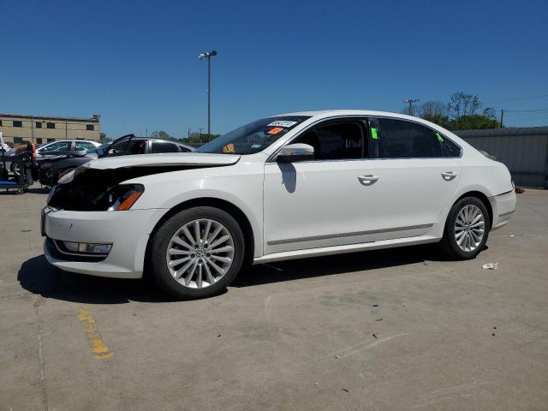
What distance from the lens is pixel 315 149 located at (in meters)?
4.63

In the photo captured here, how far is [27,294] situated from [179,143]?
7.16 meters

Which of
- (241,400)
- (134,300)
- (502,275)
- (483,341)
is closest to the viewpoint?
(241,400)

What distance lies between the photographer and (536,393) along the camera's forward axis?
2.59 metres

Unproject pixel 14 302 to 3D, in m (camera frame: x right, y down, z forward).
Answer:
(-2.07, 0.78, 3.83)

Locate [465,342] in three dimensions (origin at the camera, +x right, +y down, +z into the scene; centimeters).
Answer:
(128, 92, 321)

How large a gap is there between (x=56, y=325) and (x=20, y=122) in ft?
261

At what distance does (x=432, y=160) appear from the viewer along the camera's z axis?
516 centimetres

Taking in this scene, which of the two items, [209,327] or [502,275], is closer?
[209,327]

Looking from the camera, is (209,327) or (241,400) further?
(209,327)

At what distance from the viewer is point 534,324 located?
11.7 ft

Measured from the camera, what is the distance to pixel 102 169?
12.6 ft

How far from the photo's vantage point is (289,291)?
425 centimetres

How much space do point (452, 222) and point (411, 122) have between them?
3.88 feet

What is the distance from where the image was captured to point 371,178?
4637 mm

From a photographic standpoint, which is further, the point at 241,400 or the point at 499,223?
the point at 499,223

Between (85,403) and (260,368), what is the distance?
3.15 feet

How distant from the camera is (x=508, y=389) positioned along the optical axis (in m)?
2.62

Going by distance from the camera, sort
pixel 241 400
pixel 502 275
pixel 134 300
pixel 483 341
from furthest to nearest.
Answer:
pixel 502 275
pixel 134 300
pixel 483 341
pixel 241 400

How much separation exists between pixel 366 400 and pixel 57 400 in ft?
5.18

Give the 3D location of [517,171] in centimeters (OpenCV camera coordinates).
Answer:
(942, -131, 1850)

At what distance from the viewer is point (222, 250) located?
12.9ft

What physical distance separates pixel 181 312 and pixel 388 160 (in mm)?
2557
